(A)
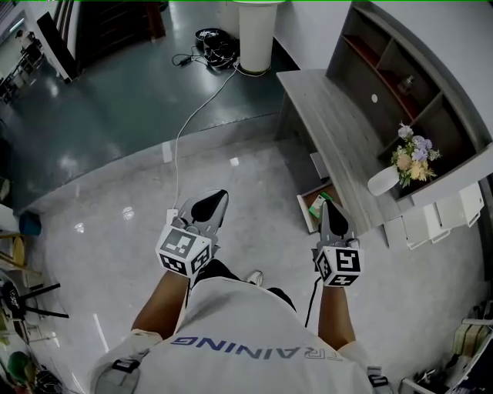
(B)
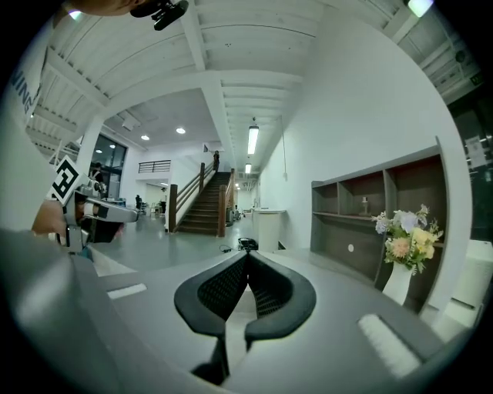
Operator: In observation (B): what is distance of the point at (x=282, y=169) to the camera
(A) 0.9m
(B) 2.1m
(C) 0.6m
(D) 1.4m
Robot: B
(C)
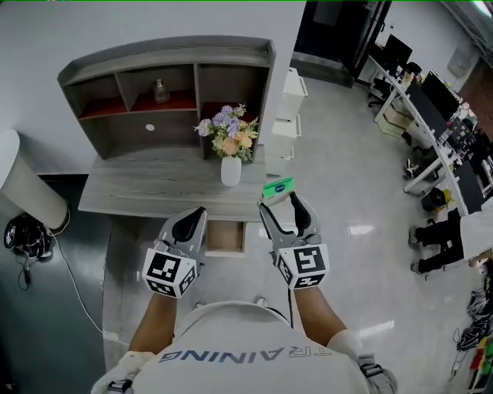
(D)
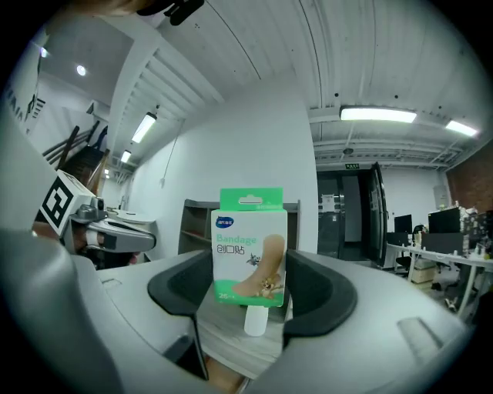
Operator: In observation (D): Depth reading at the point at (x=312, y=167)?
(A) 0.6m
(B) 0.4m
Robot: A
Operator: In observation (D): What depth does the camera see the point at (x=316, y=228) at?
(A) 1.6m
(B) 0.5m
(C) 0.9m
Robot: B
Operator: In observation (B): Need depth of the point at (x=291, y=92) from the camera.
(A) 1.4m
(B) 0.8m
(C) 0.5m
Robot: A
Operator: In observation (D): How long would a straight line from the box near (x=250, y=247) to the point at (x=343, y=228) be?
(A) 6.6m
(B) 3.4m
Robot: B
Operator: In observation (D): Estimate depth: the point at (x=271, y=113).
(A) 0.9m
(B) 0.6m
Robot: A
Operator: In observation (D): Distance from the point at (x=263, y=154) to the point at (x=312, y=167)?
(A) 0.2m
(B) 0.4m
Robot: B
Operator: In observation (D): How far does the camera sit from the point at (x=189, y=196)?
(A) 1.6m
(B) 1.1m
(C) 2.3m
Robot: B
